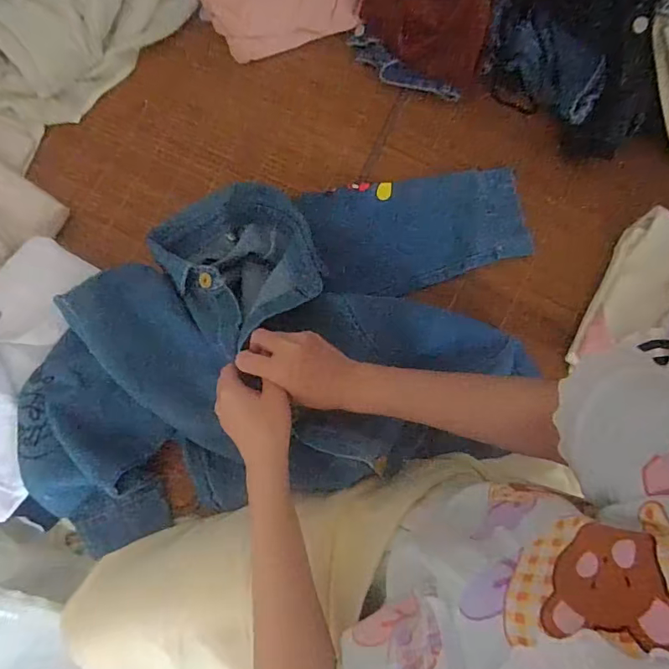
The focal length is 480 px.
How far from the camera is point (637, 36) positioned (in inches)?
23.38

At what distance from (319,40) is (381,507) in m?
0.662

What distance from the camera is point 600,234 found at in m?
0.660

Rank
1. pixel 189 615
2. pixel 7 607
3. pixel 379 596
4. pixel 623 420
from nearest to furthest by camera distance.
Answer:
pixel 623 420, pixel 379 596, pixel 189 615, pixel 7 607

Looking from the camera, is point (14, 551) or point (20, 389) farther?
point (14, 551)

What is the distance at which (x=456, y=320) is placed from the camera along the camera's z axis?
1.990 ft

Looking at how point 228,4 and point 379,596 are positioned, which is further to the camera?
point 228,4

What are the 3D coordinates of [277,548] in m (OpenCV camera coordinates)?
(-0.047, 0.177, 0.399)

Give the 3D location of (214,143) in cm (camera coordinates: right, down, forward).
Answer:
(-17.7, -28.1, 71.2)

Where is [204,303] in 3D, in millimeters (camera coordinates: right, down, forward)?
(-149, -36, 556)

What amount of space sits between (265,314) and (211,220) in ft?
0.559

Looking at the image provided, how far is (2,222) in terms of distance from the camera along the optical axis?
0.620m

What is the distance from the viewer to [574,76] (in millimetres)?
642

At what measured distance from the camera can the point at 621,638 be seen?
19.2cm

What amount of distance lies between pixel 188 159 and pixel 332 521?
537mm

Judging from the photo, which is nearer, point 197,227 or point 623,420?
point 623,420

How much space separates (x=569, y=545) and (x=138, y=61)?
83.0 cm

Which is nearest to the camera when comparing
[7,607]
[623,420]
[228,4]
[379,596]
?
[623,420]

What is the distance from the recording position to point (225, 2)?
714mm

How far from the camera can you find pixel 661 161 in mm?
654

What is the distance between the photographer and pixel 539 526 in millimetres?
278

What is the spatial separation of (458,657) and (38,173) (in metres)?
0.745

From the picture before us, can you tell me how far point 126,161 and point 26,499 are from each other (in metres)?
0.464
